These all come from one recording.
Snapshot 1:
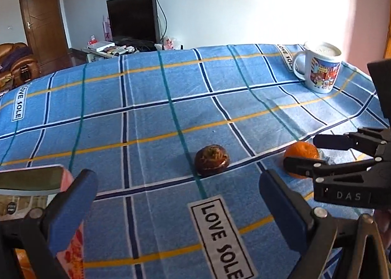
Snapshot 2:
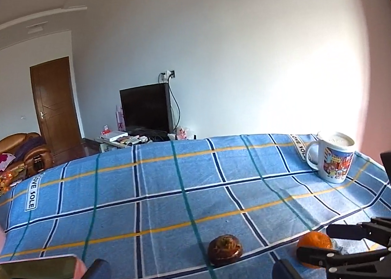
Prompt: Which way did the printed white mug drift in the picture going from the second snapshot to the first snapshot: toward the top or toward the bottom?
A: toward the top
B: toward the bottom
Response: A: toward the top

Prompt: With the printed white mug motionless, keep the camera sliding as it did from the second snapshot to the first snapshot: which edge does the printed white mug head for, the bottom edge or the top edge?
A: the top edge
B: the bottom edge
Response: A: the top edge

